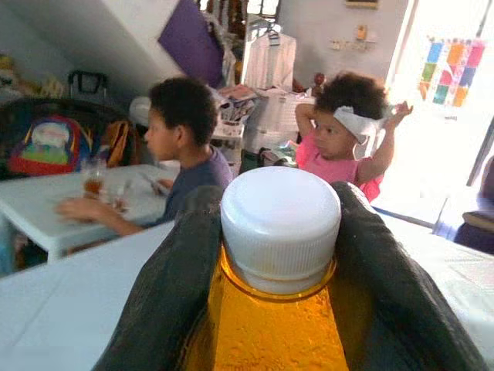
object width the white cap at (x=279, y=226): 2.5 centimetres
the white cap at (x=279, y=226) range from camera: 6.3 centimetres
